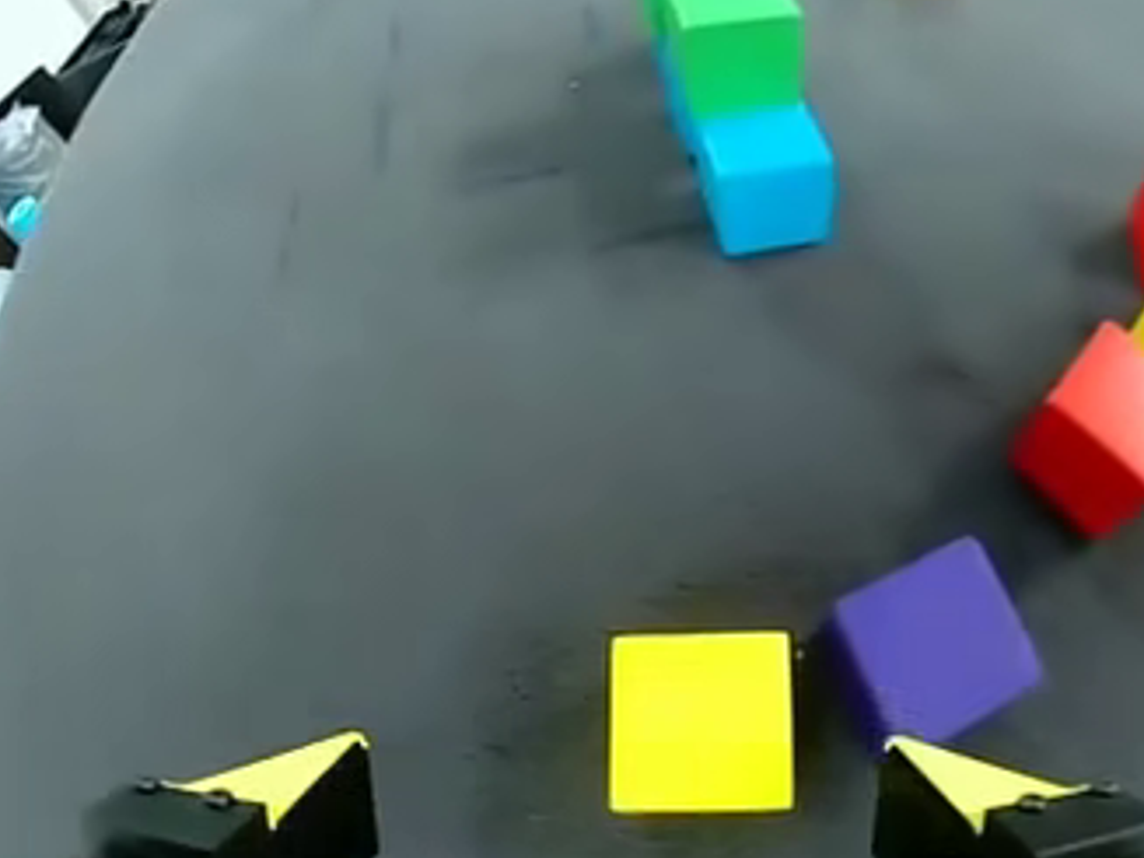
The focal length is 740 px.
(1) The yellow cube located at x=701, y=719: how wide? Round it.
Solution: Approx. 0.03 m
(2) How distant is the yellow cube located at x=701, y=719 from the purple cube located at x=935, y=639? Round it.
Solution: Approx. 0.04 m
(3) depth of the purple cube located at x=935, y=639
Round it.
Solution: Approx. 0.12 m
